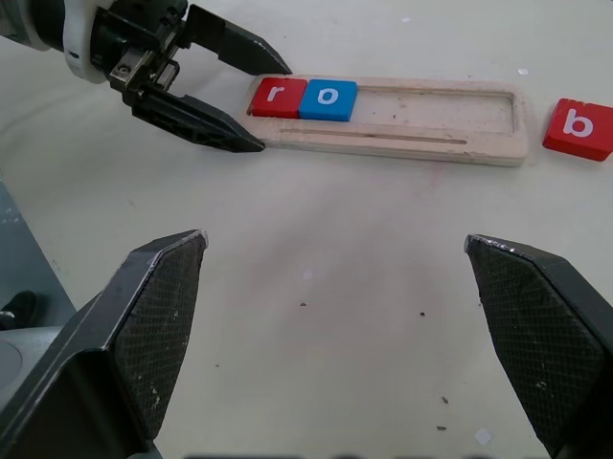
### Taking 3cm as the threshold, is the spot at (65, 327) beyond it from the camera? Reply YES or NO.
YES

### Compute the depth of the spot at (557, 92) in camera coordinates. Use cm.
22.2

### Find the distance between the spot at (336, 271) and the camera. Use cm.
18.8

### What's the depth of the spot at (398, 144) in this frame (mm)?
216

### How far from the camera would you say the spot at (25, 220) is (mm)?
247

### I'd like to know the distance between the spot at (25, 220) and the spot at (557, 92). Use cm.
34.4

